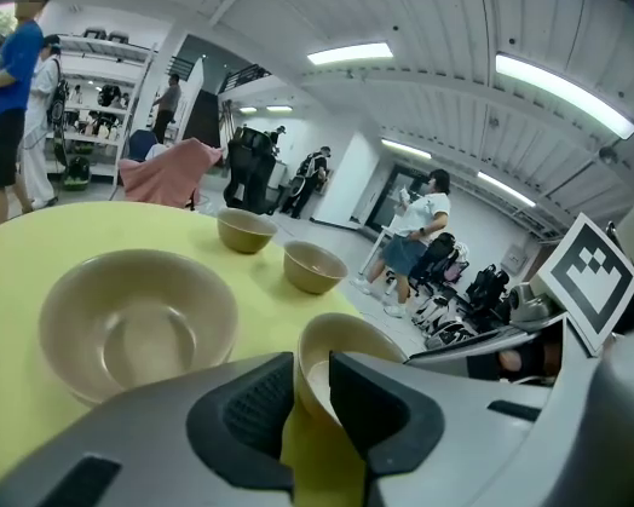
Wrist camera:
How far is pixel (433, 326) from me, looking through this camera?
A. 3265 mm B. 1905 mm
B
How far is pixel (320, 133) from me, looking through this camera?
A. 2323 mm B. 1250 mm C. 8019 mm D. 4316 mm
D
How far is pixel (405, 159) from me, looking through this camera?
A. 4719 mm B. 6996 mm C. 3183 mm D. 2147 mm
A
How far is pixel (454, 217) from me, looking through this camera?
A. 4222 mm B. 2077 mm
A
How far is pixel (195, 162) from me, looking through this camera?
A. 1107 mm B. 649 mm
A
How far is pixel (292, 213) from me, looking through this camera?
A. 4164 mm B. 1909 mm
A
